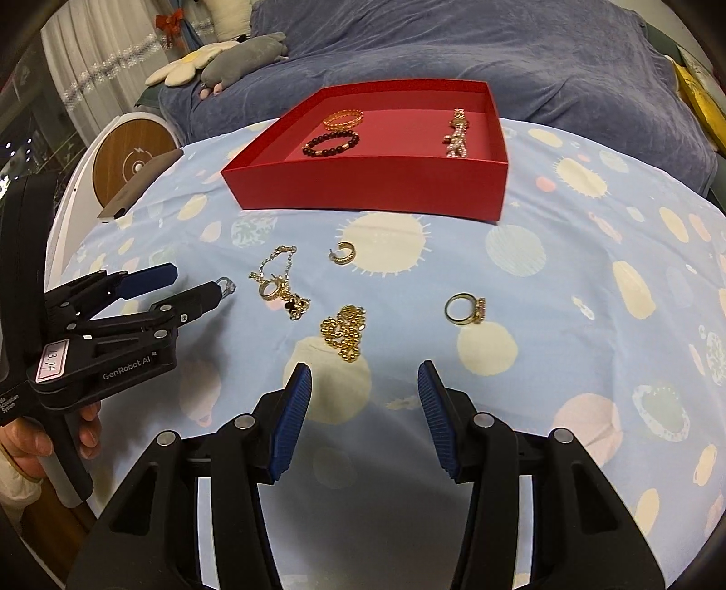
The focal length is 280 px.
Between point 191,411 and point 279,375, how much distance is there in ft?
0.234

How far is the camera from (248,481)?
53mm

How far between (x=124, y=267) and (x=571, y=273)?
46.2cm

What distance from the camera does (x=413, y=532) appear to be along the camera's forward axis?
0.307ft

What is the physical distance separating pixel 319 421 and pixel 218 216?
23.4cm

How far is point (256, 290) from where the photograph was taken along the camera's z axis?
0.193 m

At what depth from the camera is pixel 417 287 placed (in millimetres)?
171

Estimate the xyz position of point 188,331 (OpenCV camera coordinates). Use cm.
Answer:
(-13.5, 2.8, 18.4)

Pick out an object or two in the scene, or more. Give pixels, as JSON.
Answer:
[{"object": "tangled chain bracelet", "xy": [278, 284]}, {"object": "hoop earring", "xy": [344, 254]}, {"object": "gold bead chain", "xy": [344, 334]}, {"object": "gold ring", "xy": [464, 308]}]

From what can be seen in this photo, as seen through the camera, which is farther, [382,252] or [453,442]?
[382,252]

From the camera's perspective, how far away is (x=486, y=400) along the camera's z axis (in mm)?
125

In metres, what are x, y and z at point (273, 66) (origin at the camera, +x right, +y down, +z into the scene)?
(-0.380, -0.966, 0.839)

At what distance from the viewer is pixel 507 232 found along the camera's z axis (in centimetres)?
18.2

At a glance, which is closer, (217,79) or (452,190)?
(452,190)

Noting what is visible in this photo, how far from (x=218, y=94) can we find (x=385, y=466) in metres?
1.309

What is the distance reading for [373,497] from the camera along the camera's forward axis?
107 mm

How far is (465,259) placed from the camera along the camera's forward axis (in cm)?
17.5

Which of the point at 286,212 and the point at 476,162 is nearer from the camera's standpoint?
the point at 476,162
